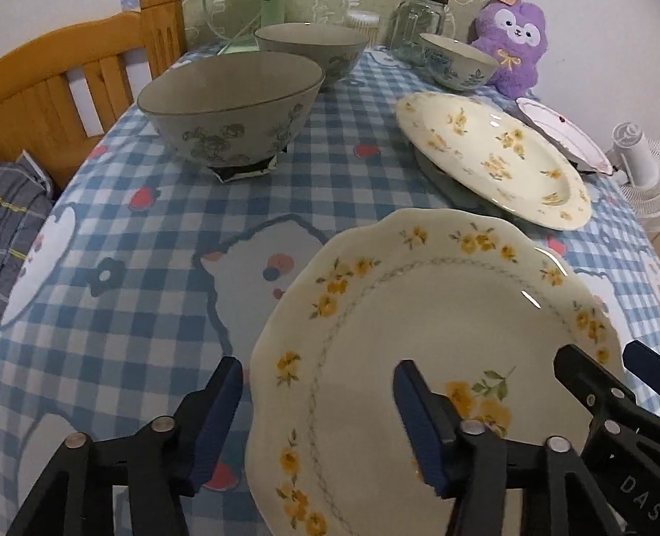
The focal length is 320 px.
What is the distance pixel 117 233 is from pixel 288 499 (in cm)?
19.1

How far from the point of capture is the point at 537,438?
0.124 metres

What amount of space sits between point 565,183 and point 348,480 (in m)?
0.307

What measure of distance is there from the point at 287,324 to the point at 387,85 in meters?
0.364

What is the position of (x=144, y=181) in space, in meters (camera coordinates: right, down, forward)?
(-0.144, -0.070, 0.209)

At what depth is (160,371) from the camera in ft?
0.442

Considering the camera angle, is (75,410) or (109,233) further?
(109,233)

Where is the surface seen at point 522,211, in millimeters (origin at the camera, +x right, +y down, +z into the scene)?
(132, -39, 184)

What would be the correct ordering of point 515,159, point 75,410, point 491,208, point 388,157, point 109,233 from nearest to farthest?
point 75,410 → point 109,233 → point 491,208 → point 388,157 → point 515,159

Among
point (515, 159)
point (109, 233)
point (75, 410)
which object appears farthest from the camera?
point (515, 159)

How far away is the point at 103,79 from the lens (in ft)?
1.426

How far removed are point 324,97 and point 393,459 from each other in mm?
339

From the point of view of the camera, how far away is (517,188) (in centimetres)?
24.7

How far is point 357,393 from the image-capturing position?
0.423 feet

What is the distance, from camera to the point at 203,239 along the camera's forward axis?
184 millimetres

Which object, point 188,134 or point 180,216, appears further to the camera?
point 180,216

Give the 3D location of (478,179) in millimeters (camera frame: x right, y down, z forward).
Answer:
(104, -63, 198)

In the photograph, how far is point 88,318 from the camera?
5.60 inches

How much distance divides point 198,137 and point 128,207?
8.6 cm

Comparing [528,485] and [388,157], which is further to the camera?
[388,157]

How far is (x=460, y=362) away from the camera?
14.7 cm

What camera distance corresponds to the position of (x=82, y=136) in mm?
539

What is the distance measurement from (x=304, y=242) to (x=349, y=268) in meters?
0.053
